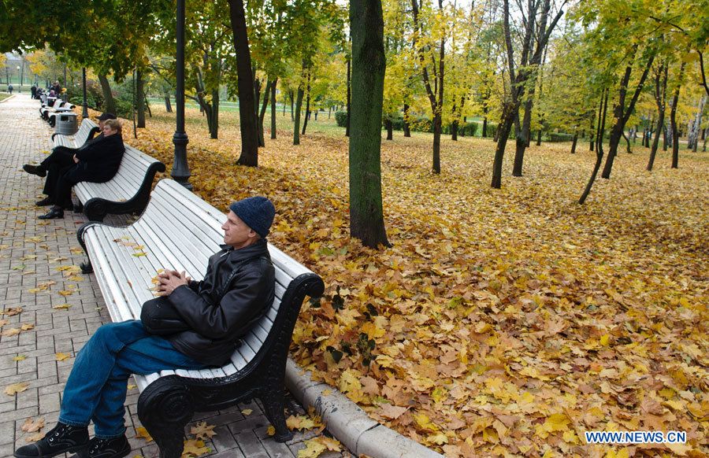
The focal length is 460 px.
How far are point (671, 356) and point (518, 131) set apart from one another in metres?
19.0

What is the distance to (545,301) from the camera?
524 centimetres

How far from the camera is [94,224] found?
4953mm

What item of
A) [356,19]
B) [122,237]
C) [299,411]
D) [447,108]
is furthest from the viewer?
[447,108]

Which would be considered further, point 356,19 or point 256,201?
point 356,19

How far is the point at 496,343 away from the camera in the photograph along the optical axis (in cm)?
411

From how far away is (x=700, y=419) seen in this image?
331 centimetres

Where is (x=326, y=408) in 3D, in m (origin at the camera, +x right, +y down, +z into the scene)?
(-0.19, 1.21, 3.09)

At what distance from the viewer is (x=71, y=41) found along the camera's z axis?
31.1 ft

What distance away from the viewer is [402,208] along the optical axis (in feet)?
33.2

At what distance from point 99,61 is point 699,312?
40.3 feet

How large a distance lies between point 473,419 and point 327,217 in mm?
4520

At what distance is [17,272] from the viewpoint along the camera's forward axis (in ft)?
16.6

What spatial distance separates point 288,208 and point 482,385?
15.7 feet

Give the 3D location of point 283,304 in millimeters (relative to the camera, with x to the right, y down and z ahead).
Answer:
(-414, 442, 2676)

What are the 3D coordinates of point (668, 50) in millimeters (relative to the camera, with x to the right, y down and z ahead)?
(5887, -3346, 8633)

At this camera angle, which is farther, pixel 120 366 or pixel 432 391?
pixel 432 391

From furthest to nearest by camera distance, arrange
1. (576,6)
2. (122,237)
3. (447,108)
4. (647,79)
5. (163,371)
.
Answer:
(447,108) > (647,79) > (576,6) > (122,237) > (163,371)

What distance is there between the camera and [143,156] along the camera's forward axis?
6.43m

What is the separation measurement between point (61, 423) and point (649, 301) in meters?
6.53

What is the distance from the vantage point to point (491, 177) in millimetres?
18047

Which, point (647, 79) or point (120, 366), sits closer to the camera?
point (120, 366)

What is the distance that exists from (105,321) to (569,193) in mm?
15310
